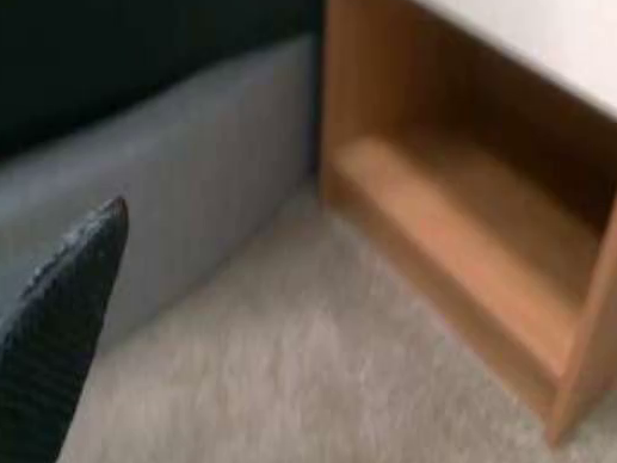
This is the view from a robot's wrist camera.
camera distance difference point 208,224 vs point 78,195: 0.137 metres
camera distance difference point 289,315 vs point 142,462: 0.121 metres
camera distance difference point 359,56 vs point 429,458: 0.158 metres
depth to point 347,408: 0.596 metres
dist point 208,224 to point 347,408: 0.234 metres
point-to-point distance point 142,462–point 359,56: 0.433 metres
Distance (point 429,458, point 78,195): 0.389 metres
